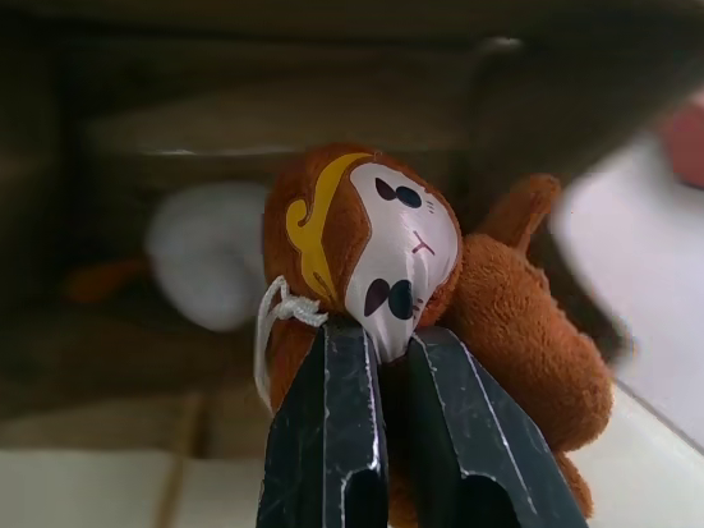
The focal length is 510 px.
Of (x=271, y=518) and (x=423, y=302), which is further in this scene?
(x=423, y=302)

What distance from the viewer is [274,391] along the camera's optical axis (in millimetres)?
105

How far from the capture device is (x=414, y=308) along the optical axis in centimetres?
8.9

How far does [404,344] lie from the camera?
0.09m

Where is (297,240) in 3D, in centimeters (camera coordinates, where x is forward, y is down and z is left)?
(10.5, -0.5, 1.1)

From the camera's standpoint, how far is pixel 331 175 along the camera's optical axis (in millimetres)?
107

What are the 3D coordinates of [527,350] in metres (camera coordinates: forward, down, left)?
(0.094, 0.016, -0.033)

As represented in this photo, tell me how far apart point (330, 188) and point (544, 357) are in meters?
0.05

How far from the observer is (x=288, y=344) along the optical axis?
102mm

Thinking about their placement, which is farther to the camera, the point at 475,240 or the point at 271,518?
the point at 475,240

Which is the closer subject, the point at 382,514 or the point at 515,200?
the point at 382,514

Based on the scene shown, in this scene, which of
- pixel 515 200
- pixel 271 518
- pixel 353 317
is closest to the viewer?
pixel 271 518

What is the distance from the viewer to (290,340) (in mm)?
101

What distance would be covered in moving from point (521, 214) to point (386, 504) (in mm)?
78

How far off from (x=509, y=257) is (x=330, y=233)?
0.04 m

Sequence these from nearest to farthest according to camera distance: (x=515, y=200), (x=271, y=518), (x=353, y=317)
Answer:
1. (x=271, y=518)
2. (x=353, y=317)
3. (x=515, y=200)

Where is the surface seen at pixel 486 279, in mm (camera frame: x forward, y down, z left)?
(103, 3, -27)

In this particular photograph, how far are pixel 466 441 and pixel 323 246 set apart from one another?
47 millimetres

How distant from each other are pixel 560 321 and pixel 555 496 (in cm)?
5.2

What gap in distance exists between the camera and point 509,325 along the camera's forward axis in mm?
97

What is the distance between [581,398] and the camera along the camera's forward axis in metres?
0.09

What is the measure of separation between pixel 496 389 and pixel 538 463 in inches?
0.51

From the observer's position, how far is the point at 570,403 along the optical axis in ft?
0.30
